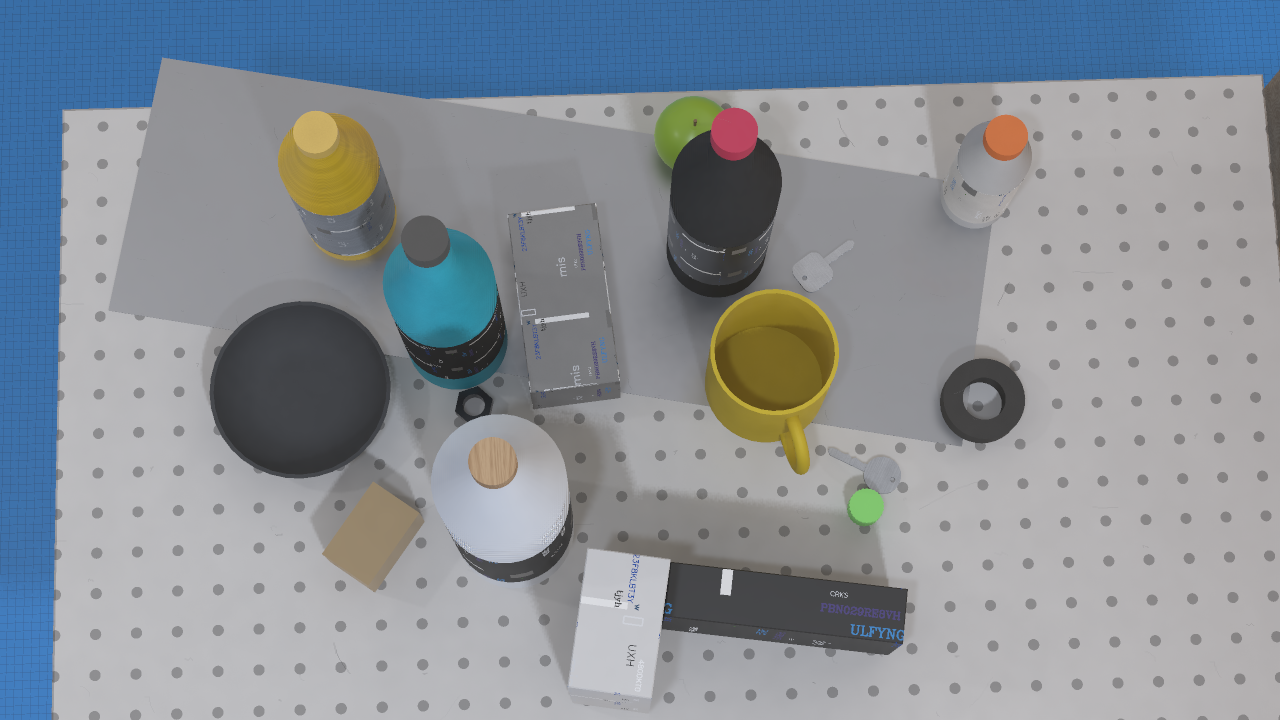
> Distance between the mug near (772, 369) and the key near (874, 471) please
(Unit: meters) Tell me briefly.
I'd say 0.11 m.
> Based on this photo, what's the distance between point (1260, 618) and the box near (784, 609) (meters)? Tell me briefly.
About 0.37 m.
> Give me the range from the camera to the key near (874, 471). (Unit: meters) Tell me briefly.
Roughly 1.75 m from the viewpoint.
> Checking: how far is the mug near (772, 369) from my camera right now (meters)? Tell me briefly.
The camera is 1.76 m from the mug near (772, 369).
> Check whether the distance from the camera to point (755, 366) is below 0.9 m. (Y/N)
N
> dist point (703, 140) to point (671, 88) (meters)? Tell me briefly.
The distance is about 1.08 m.
> Please report the distance between the lens and the box near (784, 609). (Unit: meters) Tell me briefly.
About 1.63 m from the camera.
> What is the depth value of point (342, 416) (meters)? Tell me briefly.
About 1.75 m from the camera.
